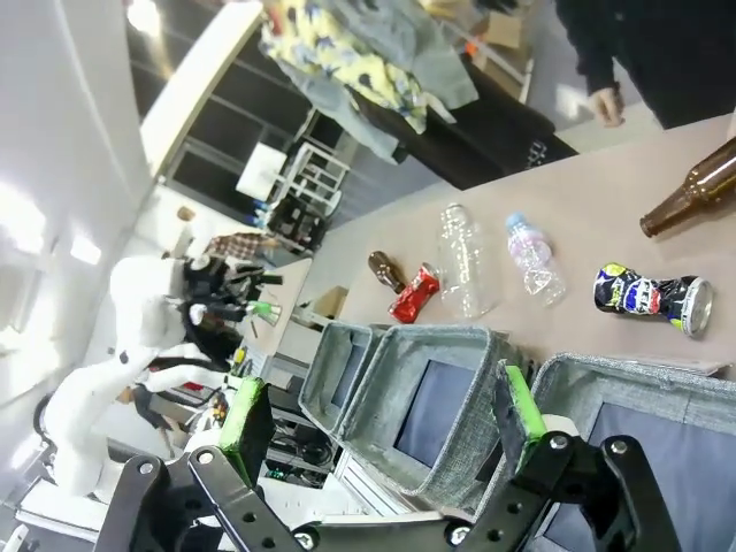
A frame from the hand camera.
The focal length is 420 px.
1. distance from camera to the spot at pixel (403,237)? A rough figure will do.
103 cm.
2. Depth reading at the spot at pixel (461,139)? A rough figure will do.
115 cm.
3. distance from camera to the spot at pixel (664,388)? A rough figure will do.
31 cm.
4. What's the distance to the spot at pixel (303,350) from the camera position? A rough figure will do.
341 cm.
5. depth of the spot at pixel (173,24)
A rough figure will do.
388 cm.
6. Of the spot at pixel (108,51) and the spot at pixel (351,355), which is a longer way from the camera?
The spot at pixel (108,51).
